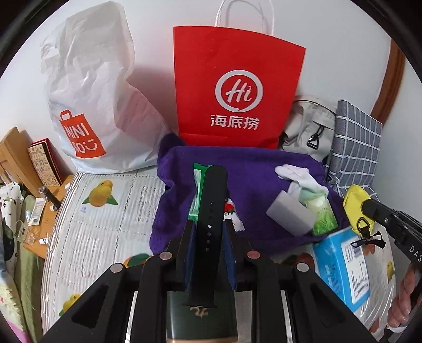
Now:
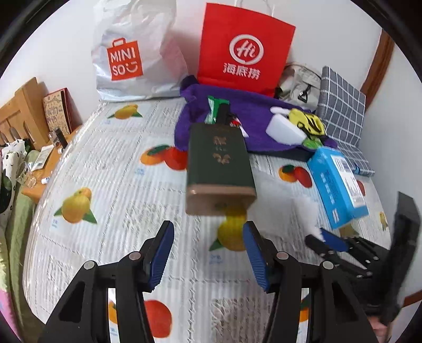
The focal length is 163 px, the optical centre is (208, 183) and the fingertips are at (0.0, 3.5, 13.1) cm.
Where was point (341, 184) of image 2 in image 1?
[345, 281]
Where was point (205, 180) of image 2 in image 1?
[182, 336]
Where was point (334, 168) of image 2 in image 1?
[341, 261]
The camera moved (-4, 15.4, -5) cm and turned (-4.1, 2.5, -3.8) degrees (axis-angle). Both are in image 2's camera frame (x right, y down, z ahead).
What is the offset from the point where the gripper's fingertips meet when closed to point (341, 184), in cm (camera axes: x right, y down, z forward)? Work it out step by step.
Match in image 1: (345, 281)
Lens distortion: too large to triangulate
Depth by eye ≈ 21.6 cm
Right of the camera ≈ 23.5 cm
Down from the camera ≈ 0.2 cm
From the fingertips = (right, down, depth) - fingertips = (23.5, 0.2, 21.6) - (0.0, 3.5, 13.1) = (23.5, -3.3, 8.5) cm
Between the fingers? no
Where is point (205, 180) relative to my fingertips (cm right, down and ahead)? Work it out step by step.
Match in image 1: (182, 336)
Lens distortion: too large to triangulate
Depth by eye ≈ 17.3 cm
Right of the camera = (x - centre x) * depth / focal length = (205 - 208) * 17.3 / 163 = -0.3 cm
Down from the camera = (y - centre y) * depth / focal length = (180 - 183) * 17.3 / 163 = -0.3 cm
From the fingertips = (right, down, depth) - fingertips = (-0.3, -0.3, 17.3) - (0.0, 3.5, 13.1) = (-0.3, -3.8, 4.2) cm
Between the fingers? no
